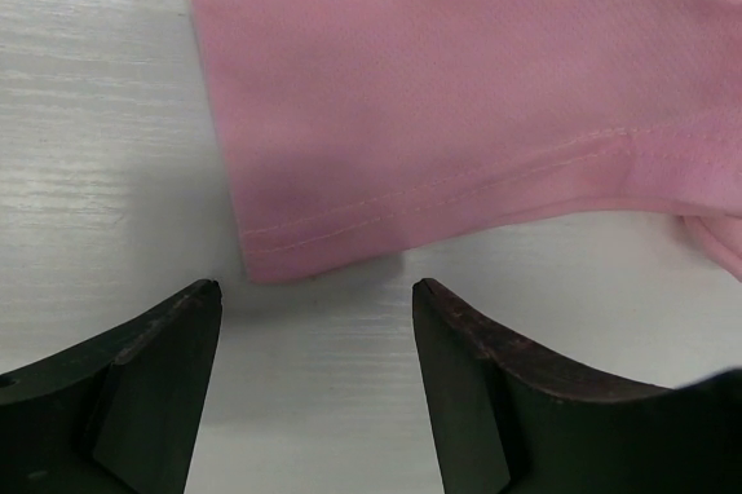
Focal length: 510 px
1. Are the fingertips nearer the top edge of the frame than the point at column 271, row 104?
no
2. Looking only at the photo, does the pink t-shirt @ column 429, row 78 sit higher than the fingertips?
yes
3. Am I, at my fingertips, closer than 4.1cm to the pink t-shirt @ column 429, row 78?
no
